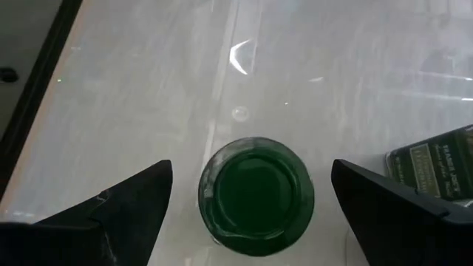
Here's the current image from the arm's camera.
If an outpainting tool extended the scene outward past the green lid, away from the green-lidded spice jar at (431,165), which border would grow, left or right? Left
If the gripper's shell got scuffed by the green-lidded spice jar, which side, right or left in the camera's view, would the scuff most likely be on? Right
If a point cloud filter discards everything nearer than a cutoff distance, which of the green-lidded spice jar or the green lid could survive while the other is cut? The green-lidded spice jar
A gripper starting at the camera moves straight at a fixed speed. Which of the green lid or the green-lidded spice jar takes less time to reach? The green lid
